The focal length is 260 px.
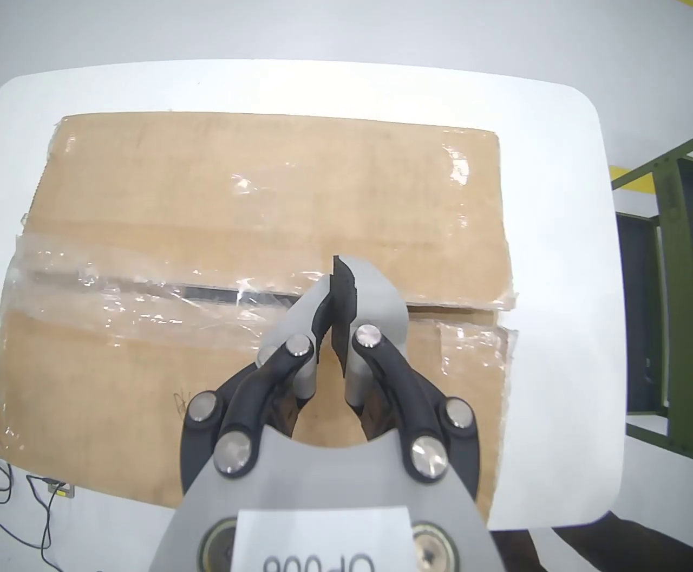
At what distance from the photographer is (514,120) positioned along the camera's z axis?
34.3 cm

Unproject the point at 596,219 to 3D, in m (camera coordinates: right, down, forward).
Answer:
(0.351, -0.079, 0.323)

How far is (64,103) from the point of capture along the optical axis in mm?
353

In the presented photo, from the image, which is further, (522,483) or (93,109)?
(93,109)

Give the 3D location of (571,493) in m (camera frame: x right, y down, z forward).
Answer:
(0.284, 0.261, 0.276)

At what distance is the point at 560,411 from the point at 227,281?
15.59 inches

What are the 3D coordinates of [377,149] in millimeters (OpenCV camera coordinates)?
(25, -81, 161)

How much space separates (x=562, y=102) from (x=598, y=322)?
1.047 ft

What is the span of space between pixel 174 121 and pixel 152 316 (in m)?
0.129

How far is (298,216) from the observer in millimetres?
155

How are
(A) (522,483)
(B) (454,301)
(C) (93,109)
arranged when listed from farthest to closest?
(C) (93,109), (A) (522,483), (B) (454,301)

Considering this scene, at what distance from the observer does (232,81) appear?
1.167 feet

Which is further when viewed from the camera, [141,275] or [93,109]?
[93,109]

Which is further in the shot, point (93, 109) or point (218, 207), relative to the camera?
point (93, 109)

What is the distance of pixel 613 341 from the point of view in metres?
0.302

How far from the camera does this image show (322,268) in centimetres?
14.9

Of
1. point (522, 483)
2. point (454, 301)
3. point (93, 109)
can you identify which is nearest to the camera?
point (454, 301)

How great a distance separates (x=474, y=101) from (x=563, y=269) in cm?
26.0

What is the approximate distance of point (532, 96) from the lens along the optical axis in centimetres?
34.8

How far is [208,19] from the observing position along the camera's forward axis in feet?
1.346

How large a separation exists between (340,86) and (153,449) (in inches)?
17.18

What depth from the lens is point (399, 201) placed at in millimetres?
156

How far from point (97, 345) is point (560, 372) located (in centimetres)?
44.8
